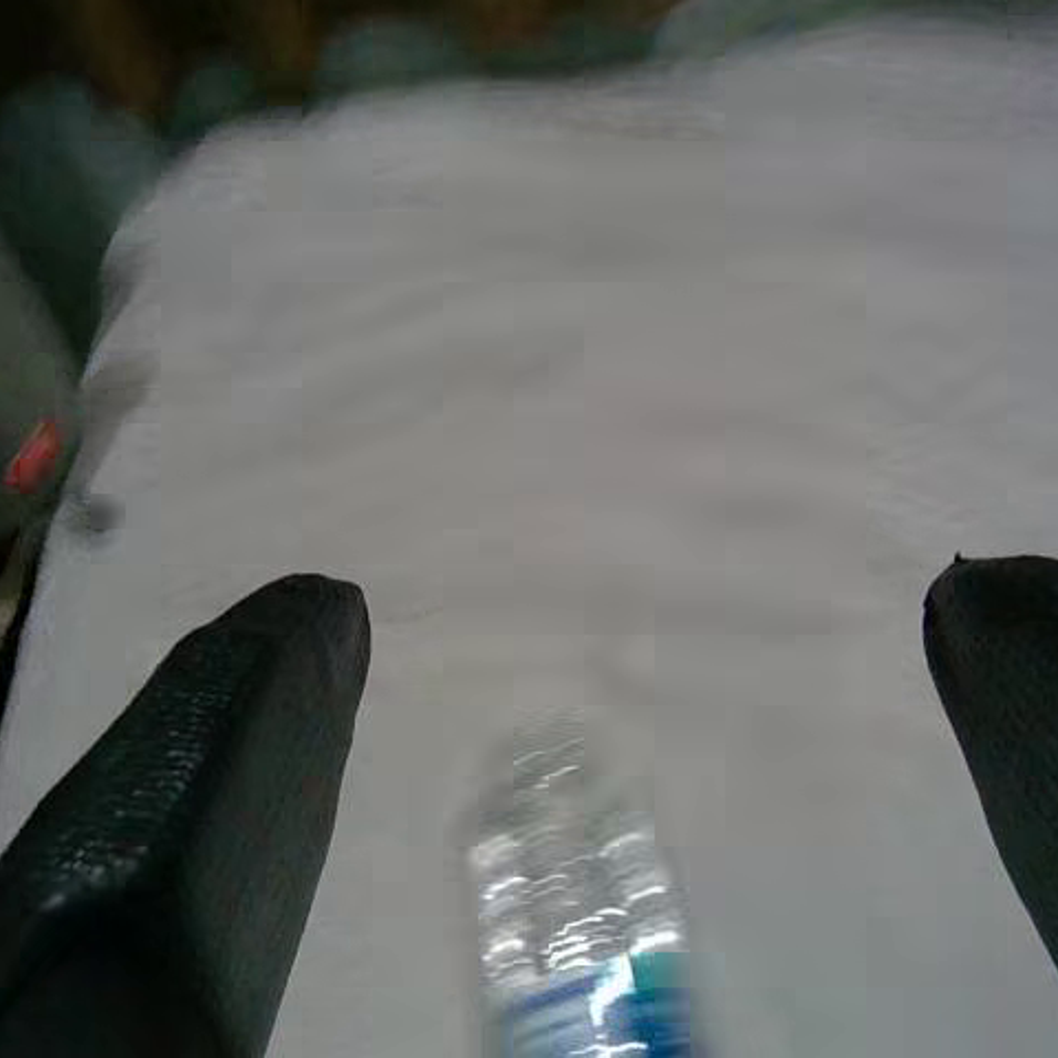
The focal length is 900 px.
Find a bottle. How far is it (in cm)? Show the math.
Pixel: (580, 931)
Edges: (477, 906), (672, 883)
Span in the image = sqrt((672 - 477)^2 + (906 - 883)^2) = 196 px
True span: about 7.0 cm
Distance from the camera = focal length * true span / span in the image = 900 * 7.0 / 196 = 32.1 cm
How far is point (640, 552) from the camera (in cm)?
42.5
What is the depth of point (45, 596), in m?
0.476
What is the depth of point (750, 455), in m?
0.463
